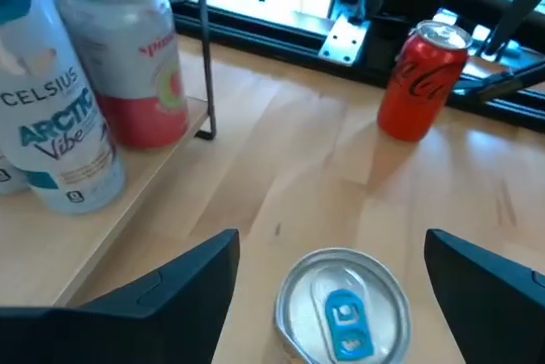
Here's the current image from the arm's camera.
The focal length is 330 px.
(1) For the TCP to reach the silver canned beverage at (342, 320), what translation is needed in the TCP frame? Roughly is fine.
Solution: Right: 1 inch, down: 5 inches, forward: 4 inches
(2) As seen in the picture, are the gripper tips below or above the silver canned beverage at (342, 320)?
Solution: Above
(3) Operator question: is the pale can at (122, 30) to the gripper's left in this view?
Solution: Yep
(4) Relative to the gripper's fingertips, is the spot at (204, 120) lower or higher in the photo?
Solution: Higher
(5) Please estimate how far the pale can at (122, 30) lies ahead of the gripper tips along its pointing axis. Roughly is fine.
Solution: Approx. 5 inches
